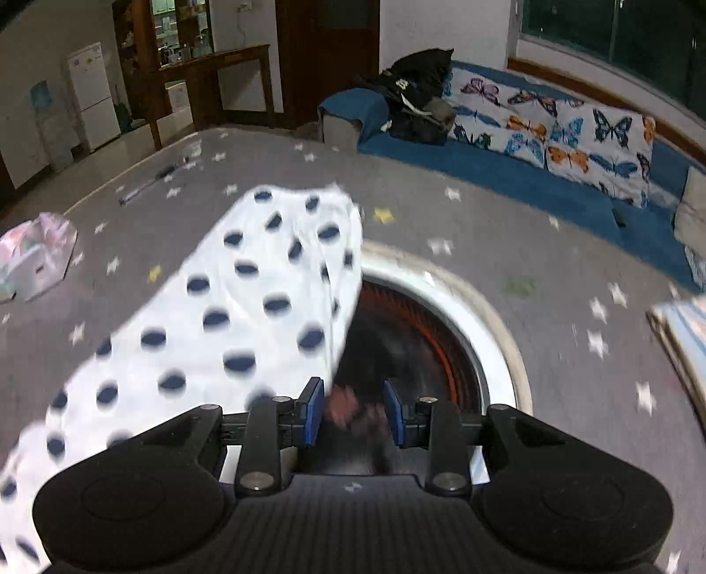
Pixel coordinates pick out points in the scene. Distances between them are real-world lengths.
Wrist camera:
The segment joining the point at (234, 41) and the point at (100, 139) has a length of 2.439 m.
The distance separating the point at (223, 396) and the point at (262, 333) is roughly 0.056 m.
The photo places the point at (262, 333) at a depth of 0.234 m.
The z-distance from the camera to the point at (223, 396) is 0.199 m.
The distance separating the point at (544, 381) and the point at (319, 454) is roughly 0.168 m.
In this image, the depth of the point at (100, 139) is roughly 2.899 m.
